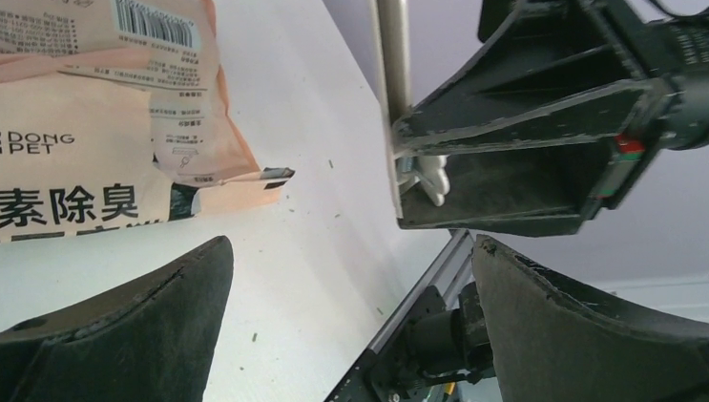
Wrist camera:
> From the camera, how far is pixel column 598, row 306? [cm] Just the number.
8.3
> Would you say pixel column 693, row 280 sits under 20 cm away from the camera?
Nope.
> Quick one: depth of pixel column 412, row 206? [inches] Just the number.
7.2
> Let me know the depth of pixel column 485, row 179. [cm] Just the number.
19.0
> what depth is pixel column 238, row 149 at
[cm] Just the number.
37.5
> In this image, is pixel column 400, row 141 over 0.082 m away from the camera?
Yep.
